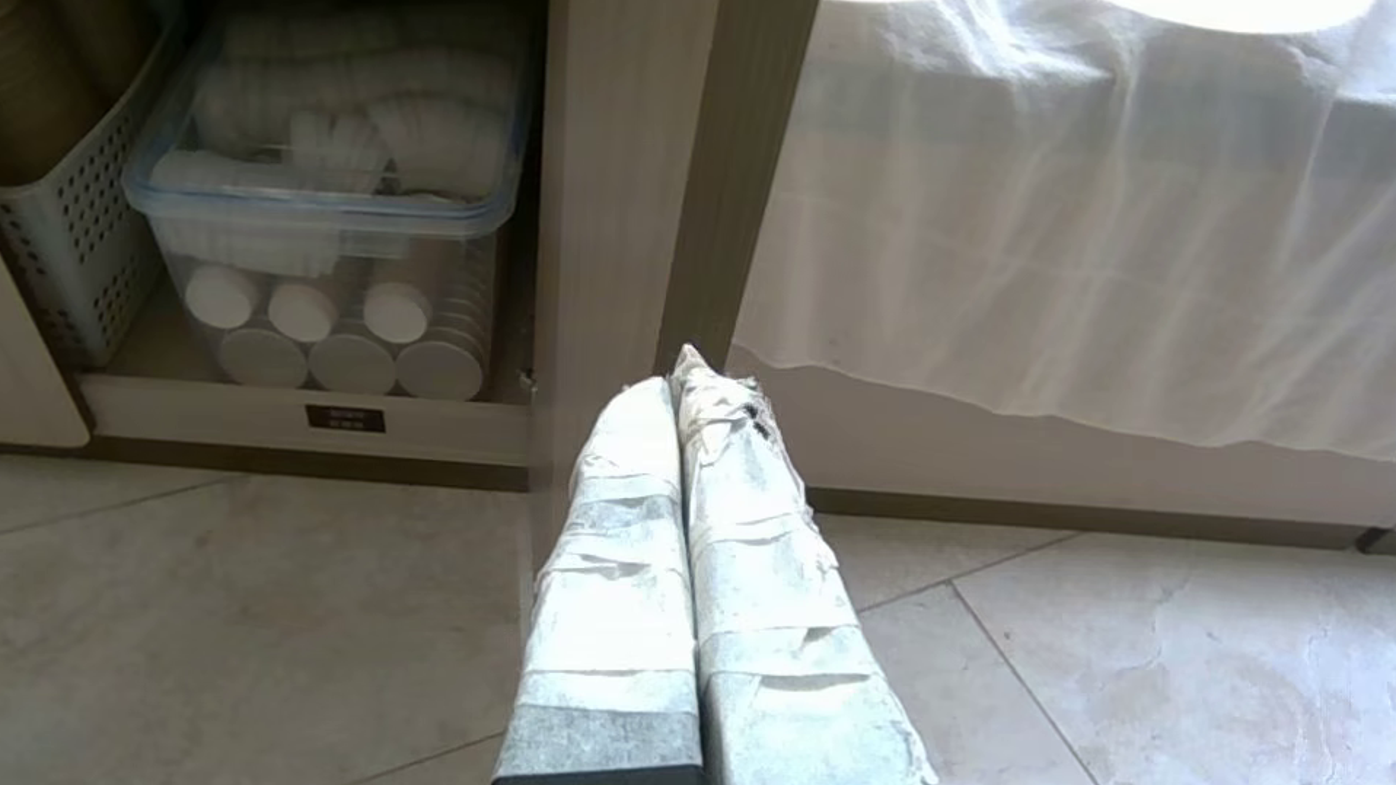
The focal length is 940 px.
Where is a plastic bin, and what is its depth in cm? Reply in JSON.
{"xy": [327, 166], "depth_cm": 78.3}
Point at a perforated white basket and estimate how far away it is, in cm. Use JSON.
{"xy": [80, 242], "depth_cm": 80.6}
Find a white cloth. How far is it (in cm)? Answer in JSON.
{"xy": [1143, 225], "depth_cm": 64.9}
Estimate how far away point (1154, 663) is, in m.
0.86
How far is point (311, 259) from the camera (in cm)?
76.0
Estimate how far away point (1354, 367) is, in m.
0.75
